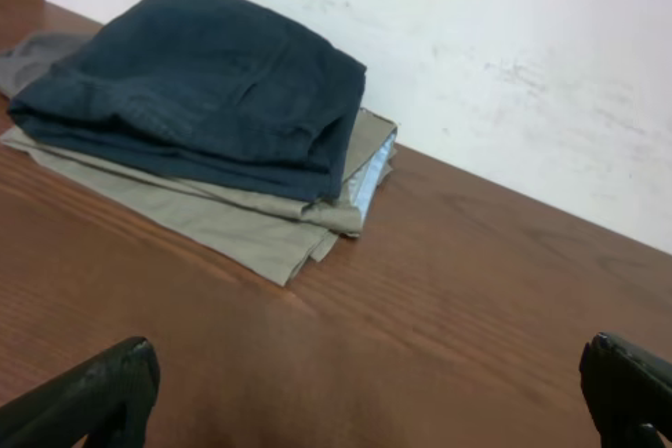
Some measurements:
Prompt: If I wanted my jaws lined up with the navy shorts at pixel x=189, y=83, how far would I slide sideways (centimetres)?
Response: left 16.8

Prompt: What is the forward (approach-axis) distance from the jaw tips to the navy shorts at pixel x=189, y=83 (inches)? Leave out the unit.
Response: 13.6

